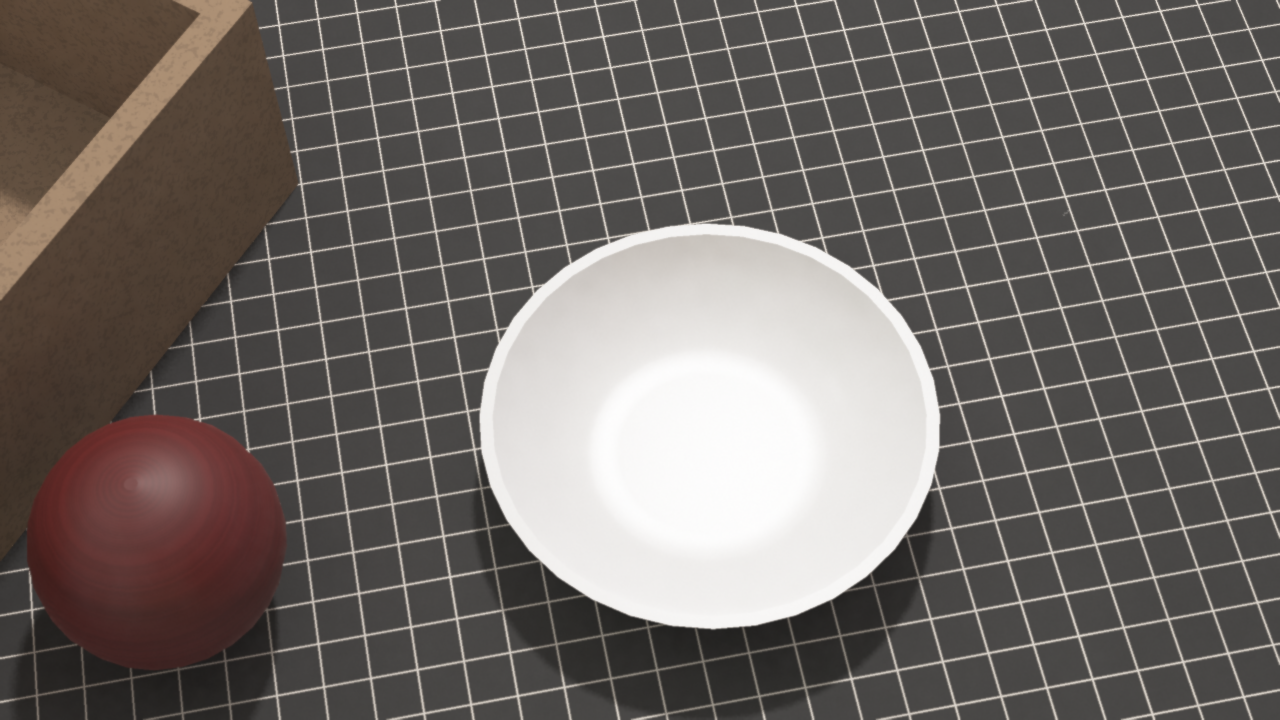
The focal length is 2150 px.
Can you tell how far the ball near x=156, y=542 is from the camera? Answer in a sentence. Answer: The z-distance from the camera to the ball near x=156, y=542 is 46.2 centimeters.
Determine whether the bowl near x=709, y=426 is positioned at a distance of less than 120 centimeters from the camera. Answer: yes
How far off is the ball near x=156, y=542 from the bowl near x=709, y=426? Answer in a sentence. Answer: The distance separating the bowl near x=709, y=426 and the ball near x=156, y=542 is roughly 14.2 centimeters.
